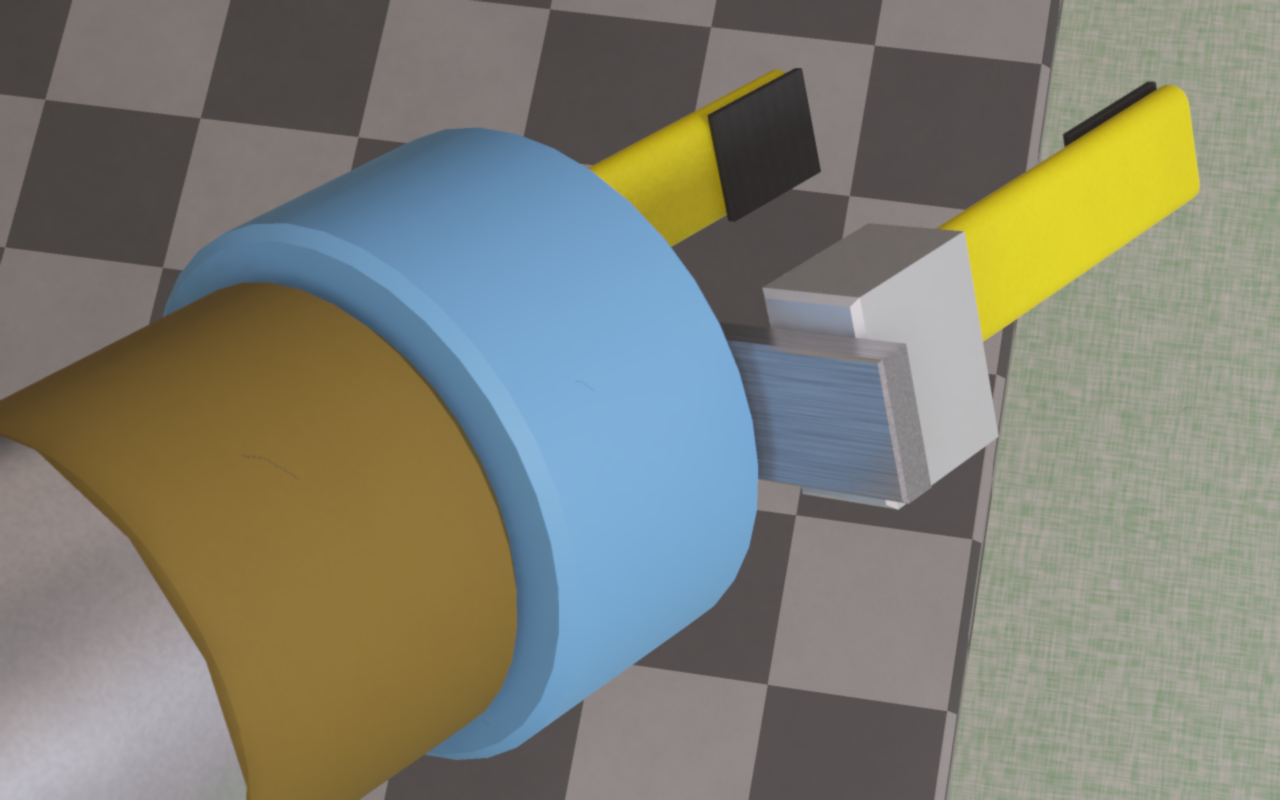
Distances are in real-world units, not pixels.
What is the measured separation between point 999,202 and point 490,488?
96mm

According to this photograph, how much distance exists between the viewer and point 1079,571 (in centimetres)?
163.3

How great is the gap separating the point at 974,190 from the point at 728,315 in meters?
0.073

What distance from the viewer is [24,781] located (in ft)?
0.990

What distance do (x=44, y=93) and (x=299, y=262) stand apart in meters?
0.461

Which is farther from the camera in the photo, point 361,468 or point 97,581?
point 361,468

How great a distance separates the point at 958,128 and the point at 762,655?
15.3 centimetres

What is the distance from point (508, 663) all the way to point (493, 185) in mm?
61

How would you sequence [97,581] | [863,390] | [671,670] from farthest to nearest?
[671,670]
[863,390]
[97,581]

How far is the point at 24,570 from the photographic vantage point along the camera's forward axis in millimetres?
311

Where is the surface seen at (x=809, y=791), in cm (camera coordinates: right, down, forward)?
(4.1, 9.6, 71.2)

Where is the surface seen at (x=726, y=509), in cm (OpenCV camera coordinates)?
(1.1, 1.4, 37.7)

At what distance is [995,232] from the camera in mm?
407

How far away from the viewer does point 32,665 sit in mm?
306

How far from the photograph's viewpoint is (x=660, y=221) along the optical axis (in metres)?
0.471

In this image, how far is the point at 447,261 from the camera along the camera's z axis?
358mm

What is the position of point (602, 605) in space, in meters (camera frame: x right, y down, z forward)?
(-0.005, 0.026, 0.362)

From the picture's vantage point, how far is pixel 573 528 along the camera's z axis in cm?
35.4

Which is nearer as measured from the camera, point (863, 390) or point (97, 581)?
point (97, 581)

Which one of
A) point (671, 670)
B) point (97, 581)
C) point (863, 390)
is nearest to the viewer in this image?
point (97, 581)

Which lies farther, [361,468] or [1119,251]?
[1119,251]

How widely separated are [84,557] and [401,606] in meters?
0.043

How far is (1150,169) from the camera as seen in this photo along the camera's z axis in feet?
1.428
